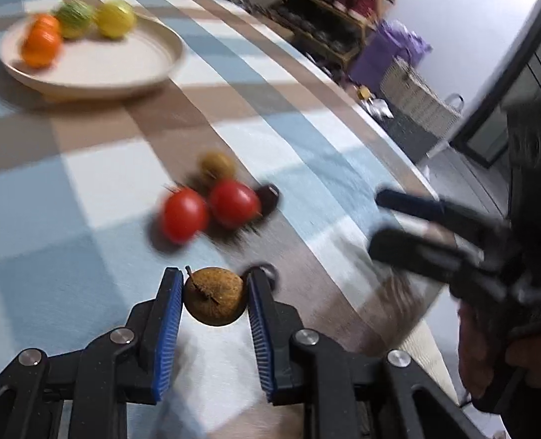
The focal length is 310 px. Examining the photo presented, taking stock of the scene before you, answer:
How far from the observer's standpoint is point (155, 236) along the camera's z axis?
171 millimetres

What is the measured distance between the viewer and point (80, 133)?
185 mm

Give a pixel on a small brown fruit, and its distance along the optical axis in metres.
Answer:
[214, 296], 0.110 metres

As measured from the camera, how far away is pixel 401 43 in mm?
1160

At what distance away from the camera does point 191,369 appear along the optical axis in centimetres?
13.8

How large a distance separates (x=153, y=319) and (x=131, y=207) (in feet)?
0.359

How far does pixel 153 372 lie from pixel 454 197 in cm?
195.7

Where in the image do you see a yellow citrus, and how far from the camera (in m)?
[116, 17], 0.246 m

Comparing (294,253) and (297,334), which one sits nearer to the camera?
(297,334)

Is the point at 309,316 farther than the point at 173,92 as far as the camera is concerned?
No

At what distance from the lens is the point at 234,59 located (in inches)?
14.10

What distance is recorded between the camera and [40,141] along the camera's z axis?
16.5 cm

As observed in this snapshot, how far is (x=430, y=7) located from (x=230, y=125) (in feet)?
5.554

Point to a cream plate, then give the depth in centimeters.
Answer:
[123,76], 24.0 centimeters

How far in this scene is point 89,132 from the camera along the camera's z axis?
0.624 feet

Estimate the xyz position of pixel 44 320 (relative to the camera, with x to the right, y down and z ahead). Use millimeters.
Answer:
(-106, 52, 114)

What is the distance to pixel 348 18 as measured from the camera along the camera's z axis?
4.277 feet

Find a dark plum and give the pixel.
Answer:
[269,198]

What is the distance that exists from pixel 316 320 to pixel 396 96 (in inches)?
42.72

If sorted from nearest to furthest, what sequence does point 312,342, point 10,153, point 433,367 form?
point 312,342 < point 10,153 < point 433,367

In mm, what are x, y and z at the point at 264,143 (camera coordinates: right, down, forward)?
(-4, -68, 271)

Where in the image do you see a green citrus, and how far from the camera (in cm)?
[74, 17], 21.4 cm
